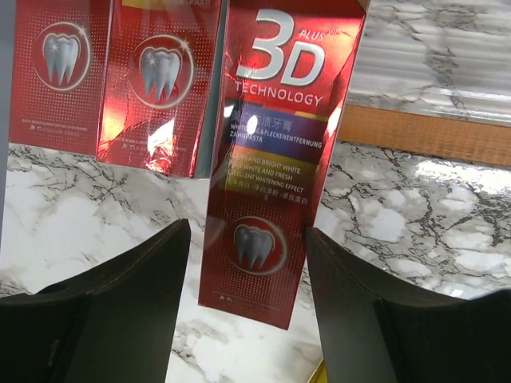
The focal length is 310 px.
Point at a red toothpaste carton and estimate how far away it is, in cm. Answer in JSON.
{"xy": [290, 57], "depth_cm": 13.0}
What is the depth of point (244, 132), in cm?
14.1
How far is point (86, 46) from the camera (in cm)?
15.4
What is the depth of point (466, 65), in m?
0.177
